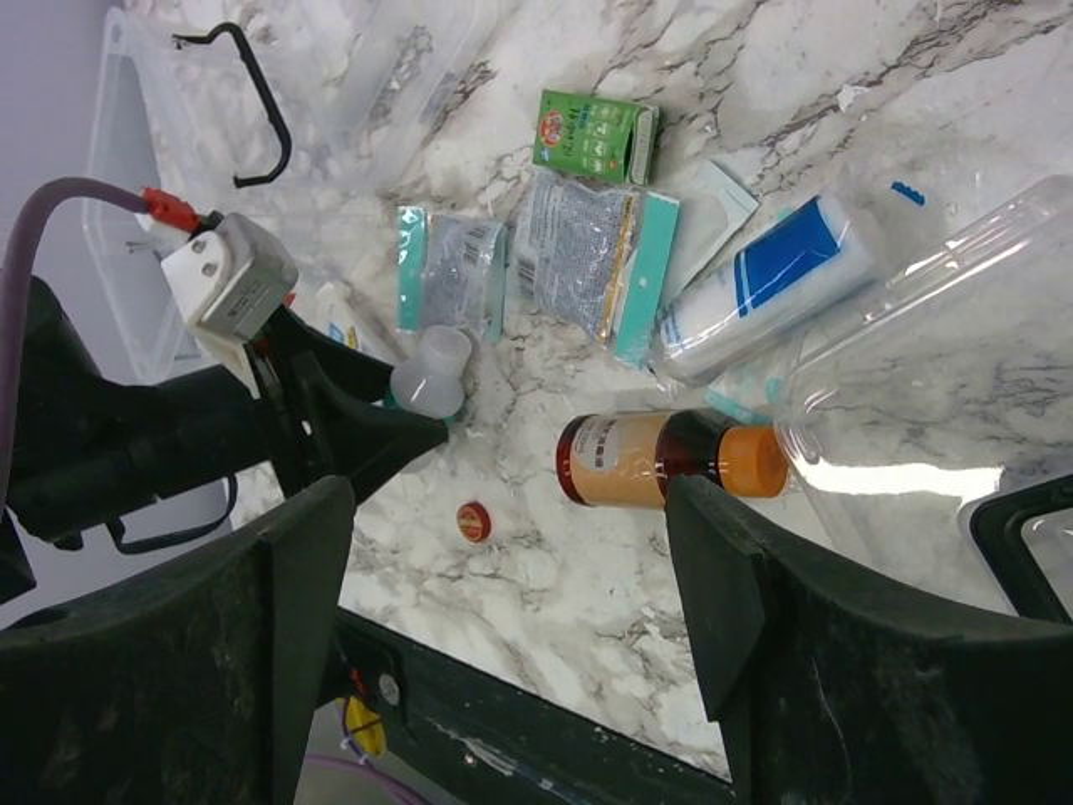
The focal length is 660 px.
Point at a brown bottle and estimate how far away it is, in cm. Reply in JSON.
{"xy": [616, 460], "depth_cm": 28.6}
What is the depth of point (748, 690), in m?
0.098
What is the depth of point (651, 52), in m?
0.284
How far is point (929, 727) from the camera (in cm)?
5.7
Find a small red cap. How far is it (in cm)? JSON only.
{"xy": [475, 524], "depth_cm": 42.8}
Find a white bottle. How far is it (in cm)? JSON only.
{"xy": [426, 381], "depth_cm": 38.5}
